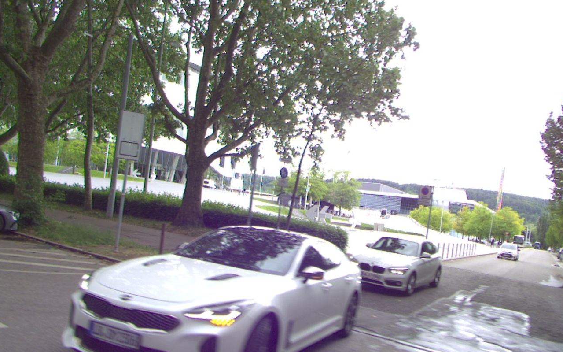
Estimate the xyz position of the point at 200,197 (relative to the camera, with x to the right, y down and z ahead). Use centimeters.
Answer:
(-371, 99, 2039)

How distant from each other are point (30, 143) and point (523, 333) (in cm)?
1494

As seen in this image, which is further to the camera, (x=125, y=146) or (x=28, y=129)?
(x=28, y=129)

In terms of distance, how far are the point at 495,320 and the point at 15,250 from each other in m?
10.8

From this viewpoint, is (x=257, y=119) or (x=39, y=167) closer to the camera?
(x=39, y=167)

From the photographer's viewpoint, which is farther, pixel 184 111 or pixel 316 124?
pixel 184 111

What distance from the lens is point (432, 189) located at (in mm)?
21325

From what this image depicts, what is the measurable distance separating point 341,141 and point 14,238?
499 inches

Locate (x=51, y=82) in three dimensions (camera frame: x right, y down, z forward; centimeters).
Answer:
(-1863, -723, 3802)

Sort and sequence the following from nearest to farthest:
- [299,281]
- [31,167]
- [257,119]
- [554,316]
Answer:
[299,281]
[554,316]
[31,167]
[257,119]

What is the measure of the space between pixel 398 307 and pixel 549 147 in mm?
19236

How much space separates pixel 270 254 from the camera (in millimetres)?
6955

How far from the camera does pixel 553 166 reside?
23.5m

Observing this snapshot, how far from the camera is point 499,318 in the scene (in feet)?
30.0

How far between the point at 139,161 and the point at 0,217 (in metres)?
4.44

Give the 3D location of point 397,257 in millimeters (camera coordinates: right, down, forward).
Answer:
(3056, 2055, 11119)

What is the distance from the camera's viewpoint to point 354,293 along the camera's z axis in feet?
20.4

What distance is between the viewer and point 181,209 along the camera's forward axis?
20582mm

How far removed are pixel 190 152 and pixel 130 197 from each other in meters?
6.67

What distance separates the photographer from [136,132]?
11963mm

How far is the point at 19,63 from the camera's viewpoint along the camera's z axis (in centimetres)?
1437

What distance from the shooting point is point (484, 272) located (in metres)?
19.7

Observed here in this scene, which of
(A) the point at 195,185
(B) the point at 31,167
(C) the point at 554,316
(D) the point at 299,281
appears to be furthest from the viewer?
(A) the point at 195,185
